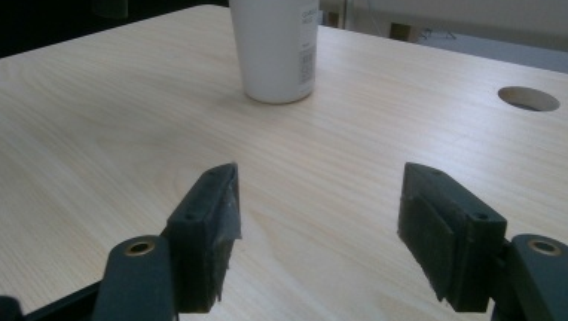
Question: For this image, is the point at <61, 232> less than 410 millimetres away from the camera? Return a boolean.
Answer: true

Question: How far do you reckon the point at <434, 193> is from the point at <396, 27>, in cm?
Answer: 224.9 centimetres

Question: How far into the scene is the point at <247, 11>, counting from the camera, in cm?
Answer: 24.7 centimetres

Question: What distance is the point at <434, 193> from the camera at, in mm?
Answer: 82 millimetres

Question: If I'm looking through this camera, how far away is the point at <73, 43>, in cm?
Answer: 45.3 centimetres

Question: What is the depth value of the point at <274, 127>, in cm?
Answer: 26.9 centimetres

